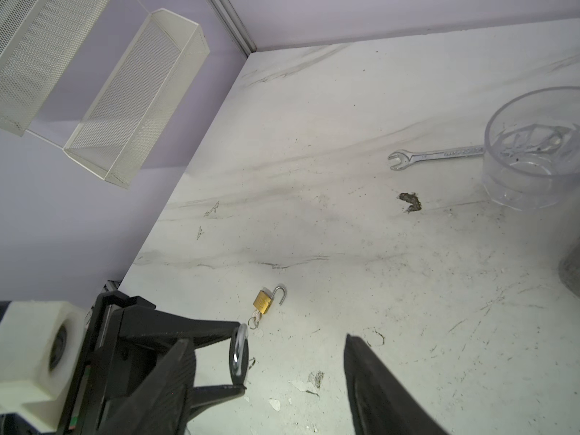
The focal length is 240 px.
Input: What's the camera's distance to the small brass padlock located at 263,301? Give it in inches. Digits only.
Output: 14.8
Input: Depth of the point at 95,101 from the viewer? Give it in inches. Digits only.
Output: 17.6
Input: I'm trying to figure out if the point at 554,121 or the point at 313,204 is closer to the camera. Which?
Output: point at 554,121
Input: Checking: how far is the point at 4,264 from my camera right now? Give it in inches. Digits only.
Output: 17.1
